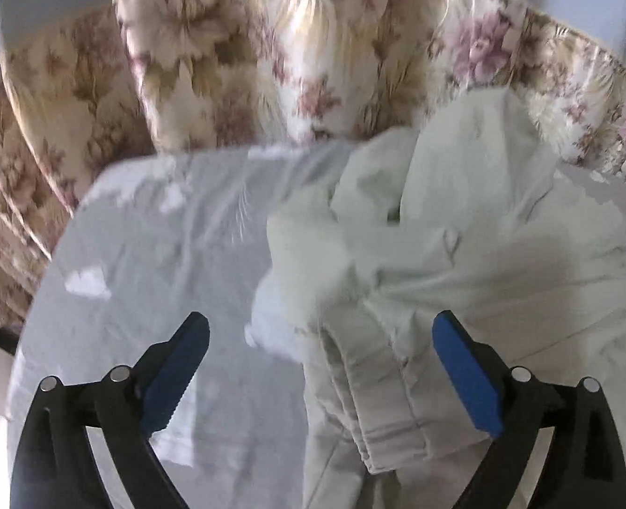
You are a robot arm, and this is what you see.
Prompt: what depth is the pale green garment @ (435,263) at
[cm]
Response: 17.7 cm.

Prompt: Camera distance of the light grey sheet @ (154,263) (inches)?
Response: 9.8 in.

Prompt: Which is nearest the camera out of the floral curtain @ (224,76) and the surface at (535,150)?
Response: The surface at (535,150).

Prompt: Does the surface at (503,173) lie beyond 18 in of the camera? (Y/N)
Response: N.

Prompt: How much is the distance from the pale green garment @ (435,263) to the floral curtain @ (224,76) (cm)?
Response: 37.9 cm.

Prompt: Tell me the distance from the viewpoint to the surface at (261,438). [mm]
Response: 165 mm.

